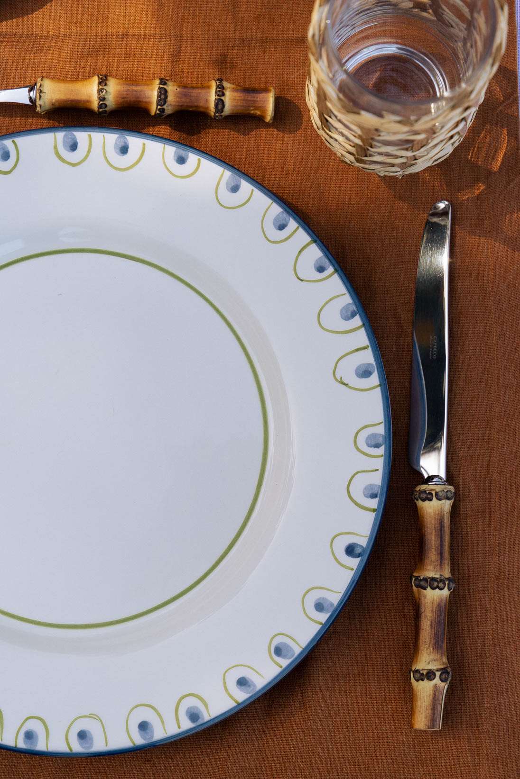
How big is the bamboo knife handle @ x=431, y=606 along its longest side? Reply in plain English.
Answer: Roughly 4.2 in at its longest.
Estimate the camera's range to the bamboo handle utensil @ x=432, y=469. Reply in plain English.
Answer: Estimated at 15.4 in.
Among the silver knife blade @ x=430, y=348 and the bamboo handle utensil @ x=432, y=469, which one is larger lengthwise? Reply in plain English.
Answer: The bamboo handle utensil.
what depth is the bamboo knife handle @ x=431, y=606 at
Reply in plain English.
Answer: 15.1 in.
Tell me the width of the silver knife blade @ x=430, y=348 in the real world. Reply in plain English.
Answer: Roughly 0.6 in.
